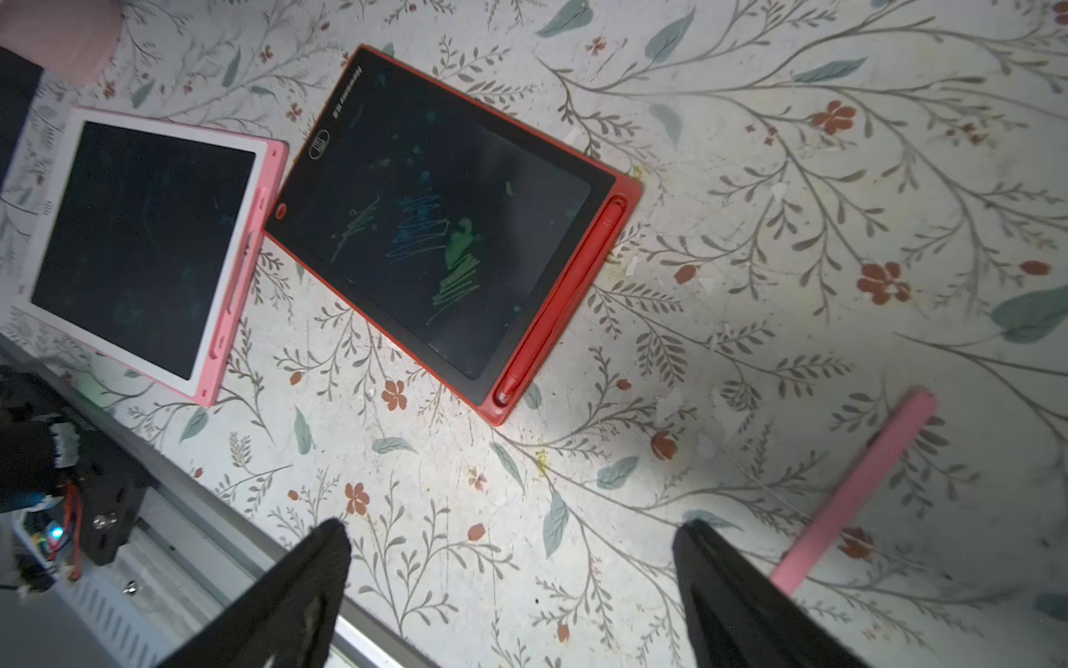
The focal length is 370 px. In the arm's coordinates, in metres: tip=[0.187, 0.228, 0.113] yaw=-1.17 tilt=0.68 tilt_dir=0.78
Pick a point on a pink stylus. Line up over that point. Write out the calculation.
Pink stylus: at (856, 492)
Going straight down, the gripper lands at: (578, 466)
Offset right in the picture ~ 0.119 m
Offset up in the picture ~ -0.003 m
Picture right, in the arm's axes = (cos(yaw), sin(yaw)) = (cos(-1.17), sin(-1.17)) = (0.390, -0.921)
Picture up, in the arm's axes = (-sin(yaw), cos(yaw)) = (0.921, 0.390)
Move = offset right * picture right + offset up * picture up = 0.119 * (0.390, -0.921) + (-0.003) * (0.921, 0.390) = (0.044, -0.111) m
Target = tip + move = (0.187, 0.228) + (0.044, -0.111) = (0.231, 0.117) m
Length of the move = sqrt(0.044**2 + (-0.111)**2) = 0.119 m
Lined up already (within 0.02 m)? 0.119 >= 0.02, so no
